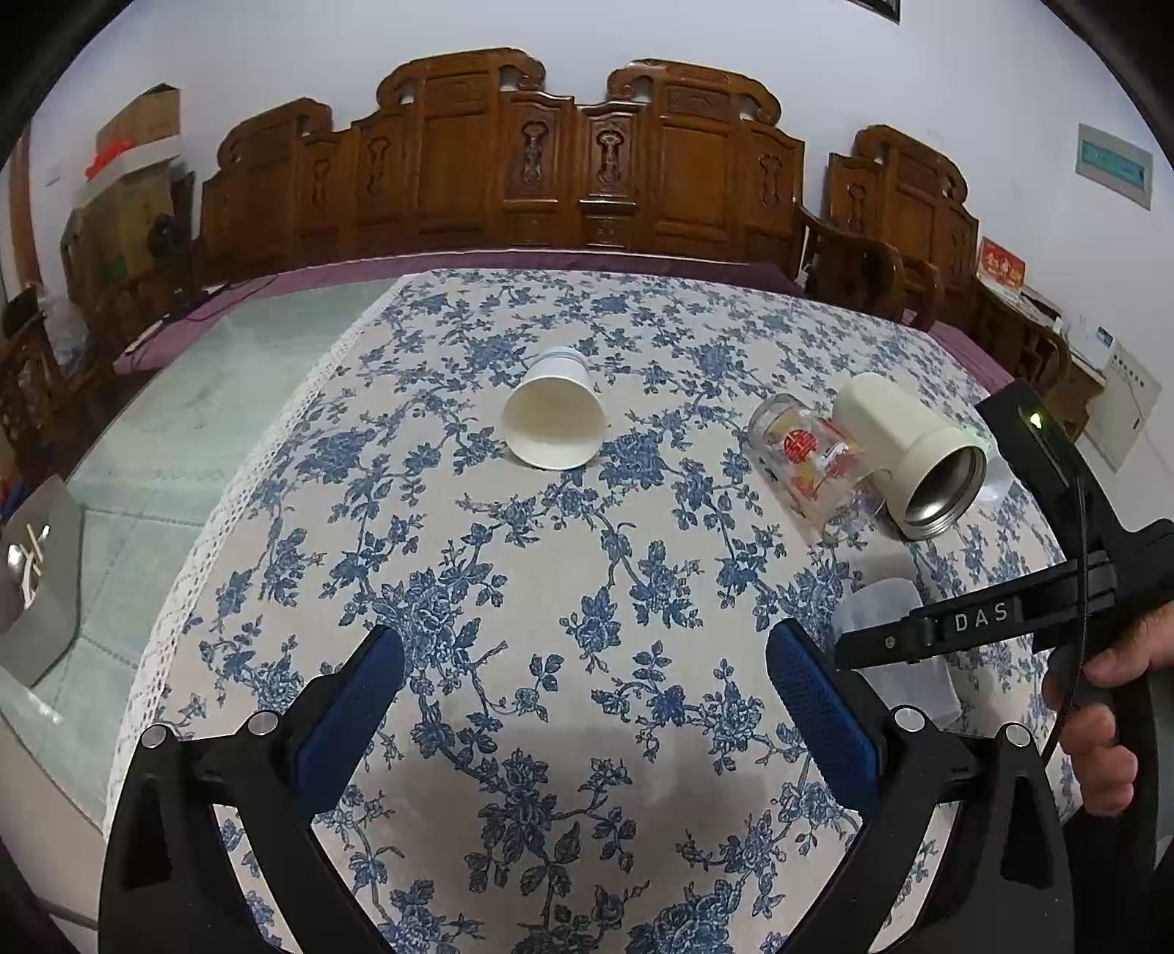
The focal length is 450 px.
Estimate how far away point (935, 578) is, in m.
0.26
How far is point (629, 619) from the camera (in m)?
0.24
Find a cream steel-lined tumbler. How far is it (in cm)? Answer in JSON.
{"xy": [910, 456], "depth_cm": 25.4}
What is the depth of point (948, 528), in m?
0.30
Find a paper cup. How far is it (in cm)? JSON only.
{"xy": [555, 410], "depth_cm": 29.1}
